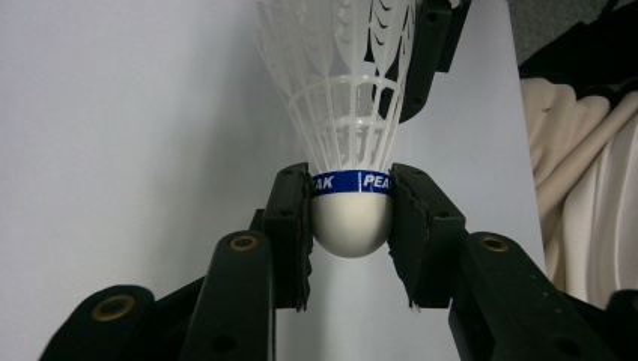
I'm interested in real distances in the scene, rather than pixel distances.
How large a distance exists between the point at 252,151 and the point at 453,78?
133 millimetres

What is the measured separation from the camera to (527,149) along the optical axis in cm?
19.1

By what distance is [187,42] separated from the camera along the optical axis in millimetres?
210

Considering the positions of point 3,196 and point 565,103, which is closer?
point 3,196

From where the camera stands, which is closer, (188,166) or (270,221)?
(270,221)

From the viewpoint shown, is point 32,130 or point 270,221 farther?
point 32,130

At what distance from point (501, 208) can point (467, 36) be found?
115 mm

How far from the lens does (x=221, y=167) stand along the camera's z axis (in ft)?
0.608

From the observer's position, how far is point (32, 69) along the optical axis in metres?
0.202

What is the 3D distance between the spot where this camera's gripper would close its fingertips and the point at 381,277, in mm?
73

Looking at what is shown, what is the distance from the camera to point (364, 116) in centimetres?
8.2

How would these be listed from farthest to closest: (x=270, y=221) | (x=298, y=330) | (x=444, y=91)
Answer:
1. (x=444, y=91)
2. (x=298, y=330)
3. (x=270, y=221)

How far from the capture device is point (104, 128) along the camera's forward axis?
0.192 m

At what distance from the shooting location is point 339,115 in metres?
0.080

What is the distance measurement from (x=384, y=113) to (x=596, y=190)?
0.732ft

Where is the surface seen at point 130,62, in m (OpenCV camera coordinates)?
(-0.120, -0.075, 0.205)

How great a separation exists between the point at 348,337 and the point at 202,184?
112 mm

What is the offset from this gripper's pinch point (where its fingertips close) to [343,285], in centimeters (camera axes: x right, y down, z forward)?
(0.3, 4.6, 5.3)

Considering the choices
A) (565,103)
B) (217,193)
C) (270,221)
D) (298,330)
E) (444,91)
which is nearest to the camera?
(270,221)

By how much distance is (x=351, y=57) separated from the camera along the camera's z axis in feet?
0.264

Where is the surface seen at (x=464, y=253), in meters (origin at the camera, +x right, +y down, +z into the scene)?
(0.031, 0.015, 0.069)

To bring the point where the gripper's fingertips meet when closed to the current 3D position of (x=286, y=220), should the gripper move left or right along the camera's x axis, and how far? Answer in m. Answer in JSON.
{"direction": "left", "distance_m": 0.017}

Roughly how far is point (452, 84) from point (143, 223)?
0.198 m

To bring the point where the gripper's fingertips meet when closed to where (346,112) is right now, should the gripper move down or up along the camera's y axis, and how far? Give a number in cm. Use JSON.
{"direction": "up", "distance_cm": 2.4}

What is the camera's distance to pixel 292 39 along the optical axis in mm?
84

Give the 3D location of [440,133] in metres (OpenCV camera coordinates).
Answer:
(0.071, -0.028, 0.193)

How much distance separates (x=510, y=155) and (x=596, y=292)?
103 millimetres
